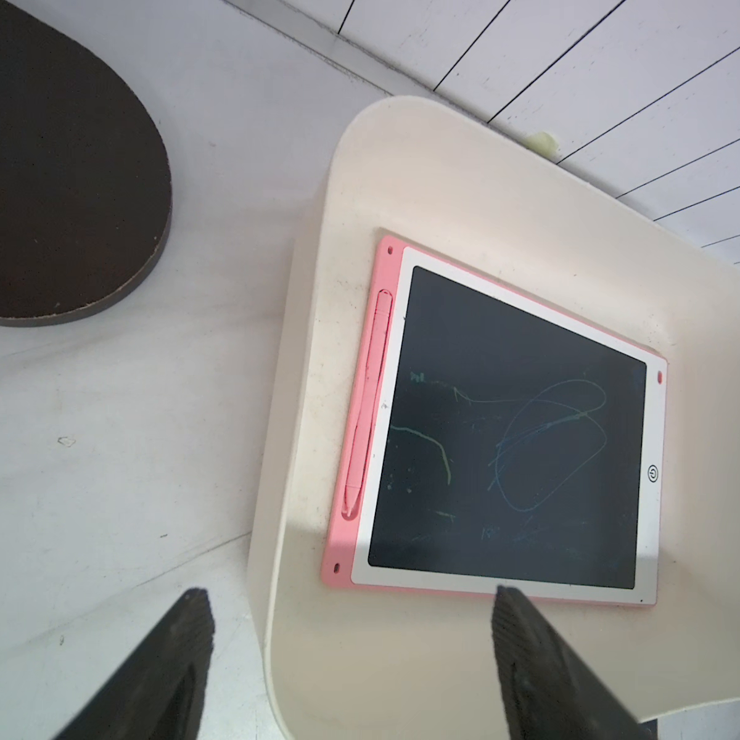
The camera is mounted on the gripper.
How far is the pink-framed writing tablet from where the fingertips are? Use cm. 19.6
